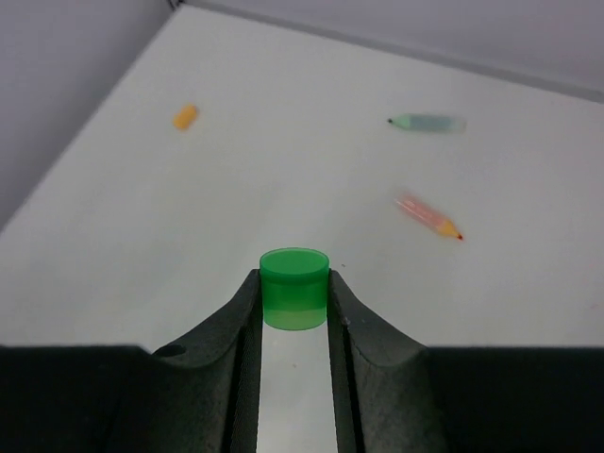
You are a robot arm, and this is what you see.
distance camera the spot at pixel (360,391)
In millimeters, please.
The depth is 61 mm.
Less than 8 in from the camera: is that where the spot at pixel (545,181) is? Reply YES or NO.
NO
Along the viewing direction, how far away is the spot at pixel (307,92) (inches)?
The spot at pixel (307,92) sits about 24 in away.
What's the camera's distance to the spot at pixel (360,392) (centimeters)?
Somewhere near 6 cm.
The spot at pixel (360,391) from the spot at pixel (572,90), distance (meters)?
Approximately 0.64 m.
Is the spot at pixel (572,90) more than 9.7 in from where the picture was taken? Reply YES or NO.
YES
